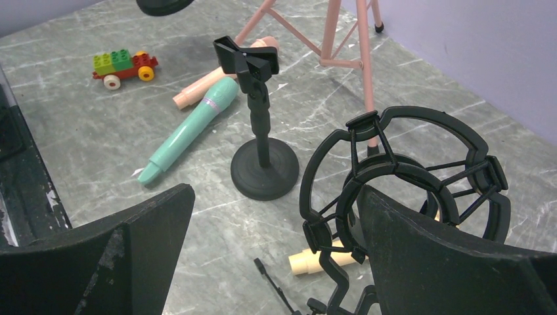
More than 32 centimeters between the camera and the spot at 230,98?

yes

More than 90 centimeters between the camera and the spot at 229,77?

no

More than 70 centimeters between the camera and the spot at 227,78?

no

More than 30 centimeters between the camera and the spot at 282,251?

yes

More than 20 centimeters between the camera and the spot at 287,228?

yes

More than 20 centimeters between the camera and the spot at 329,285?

yes

